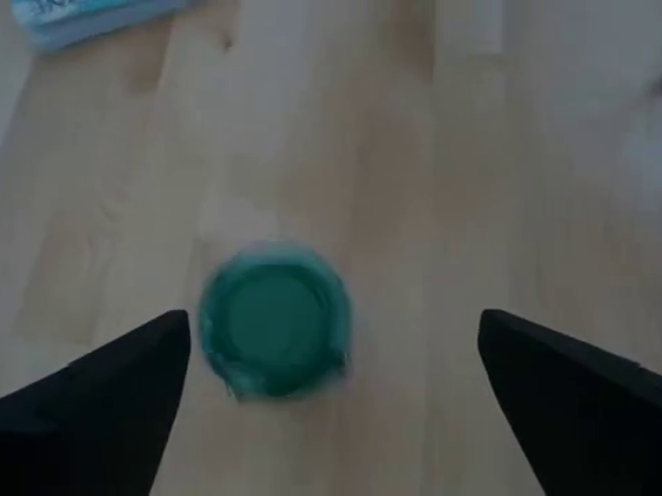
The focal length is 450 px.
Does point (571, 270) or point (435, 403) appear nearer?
point (435, 403)

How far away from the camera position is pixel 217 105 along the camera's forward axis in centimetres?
27.1

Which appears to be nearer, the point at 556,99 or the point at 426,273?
the point at 426,273

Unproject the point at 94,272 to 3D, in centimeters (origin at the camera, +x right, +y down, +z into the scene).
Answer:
(-12.9, 1.3, 23.3)

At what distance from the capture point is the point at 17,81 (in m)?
0.269

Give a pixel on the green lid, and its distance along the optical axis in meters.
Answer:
(272, 320), 0.126 meters

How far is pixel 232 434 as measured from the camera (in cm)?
21.3

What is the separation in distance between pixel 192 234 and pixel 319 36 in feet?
0.513

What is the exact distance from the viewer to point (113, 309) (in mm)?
228

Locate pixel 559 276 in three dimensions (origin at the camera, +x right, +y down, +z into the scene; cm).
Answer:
(12.2, 1.5, 25.0)

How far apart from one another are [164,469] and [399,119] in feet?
0.756

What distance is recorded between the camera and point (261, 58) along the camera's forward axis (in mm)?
285

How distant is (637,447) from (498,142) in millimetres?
234

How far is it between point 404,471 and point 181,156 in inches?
8.17

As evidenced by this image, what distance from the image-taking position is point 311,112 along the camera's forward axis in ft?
0.898

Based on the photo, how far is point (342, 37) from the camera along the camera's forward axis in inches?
11.54

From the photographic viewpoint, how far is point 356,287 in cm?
24.1

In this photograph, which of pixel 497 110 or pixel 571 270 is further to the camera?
pixel 497 110
